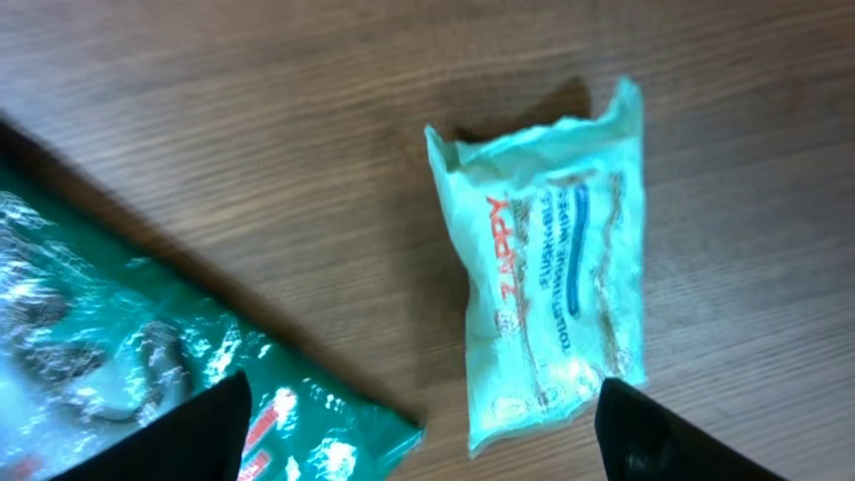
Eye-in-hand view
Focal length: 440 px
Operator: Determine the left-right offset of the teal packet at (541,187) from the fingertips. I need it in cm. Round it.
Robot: 4 right
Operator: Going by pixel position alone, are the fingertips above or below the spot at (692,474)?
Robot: above
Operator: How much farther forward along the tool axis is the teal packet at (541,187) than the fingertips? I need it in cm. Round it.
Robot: 6
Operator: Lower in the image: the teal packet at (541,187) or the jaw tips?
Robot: the jaw tips
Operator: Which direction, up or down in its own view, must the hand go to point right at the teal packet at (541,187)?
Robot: up
